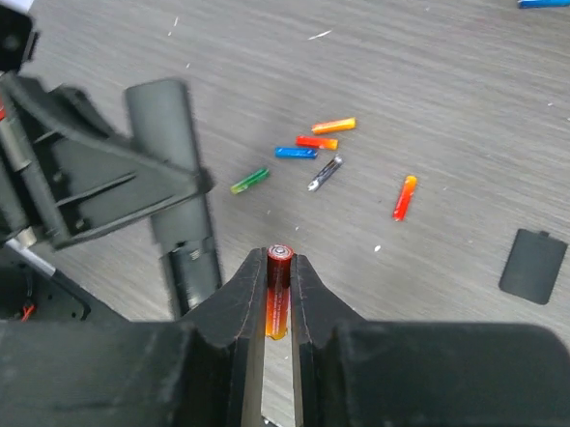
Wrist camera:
Is point (x=386, y=151) or is point (x=173, y=16) the farther one from the camera?
Point (x=173, y=16), by depth.
hey which is further back, point (x=29, y=126) or point (x=559, y=183)
Probably point (x=559, y=183).
Which one is farther, camera-wise: point (x=5, y=95) or point (x=260, y=306)?
That's point (x=5, y=95).
